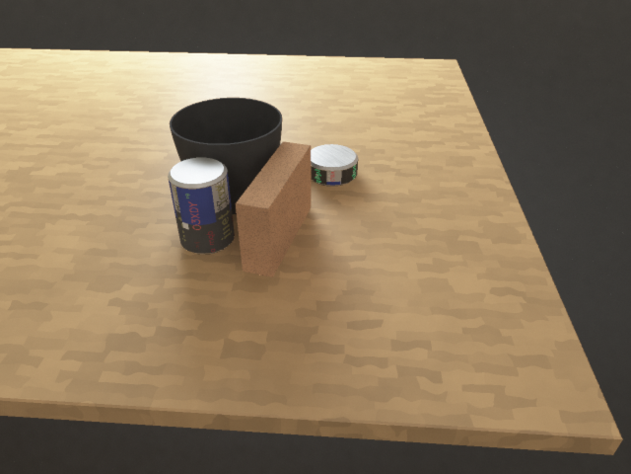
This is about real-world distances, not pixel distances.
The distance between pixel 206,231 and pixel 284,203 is 10.8 cm.
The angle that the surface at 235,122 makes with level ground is 81°.
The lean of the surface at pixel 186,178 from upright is 89°.
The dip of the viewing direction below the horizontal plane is 37°.
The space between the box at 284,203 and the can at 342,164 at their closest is 6.3 cm.
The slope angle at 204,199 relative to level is 90°.
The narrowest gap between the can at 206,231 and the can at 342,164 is 17.2 cm.
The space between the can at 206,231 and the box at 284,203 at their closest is 3.6 cm.
